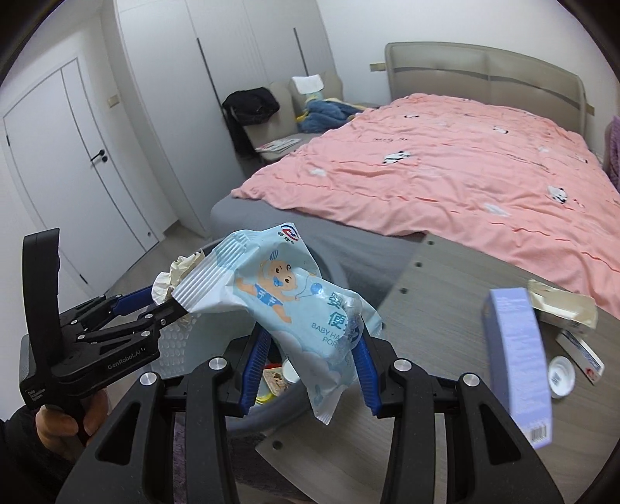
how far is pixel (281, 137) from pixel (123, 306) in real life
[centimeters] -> approx 162.5 cm
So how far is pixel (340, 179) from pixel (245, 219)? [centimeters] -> I'd say 32.4 cm.
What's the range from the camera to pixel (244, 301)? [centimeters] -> It's about 9.5 cm away.
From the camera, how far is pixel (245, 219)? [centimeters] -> Pixel (245, 219) sits about 73.6 cm away.
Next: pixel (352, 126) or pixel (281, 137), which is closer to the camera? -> Pixel (352, 126) is nearer.
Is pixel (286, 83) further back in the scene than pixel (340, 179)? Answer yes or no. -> yes
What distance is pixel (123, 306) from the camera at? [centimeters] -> Maybe 17.6 cm.
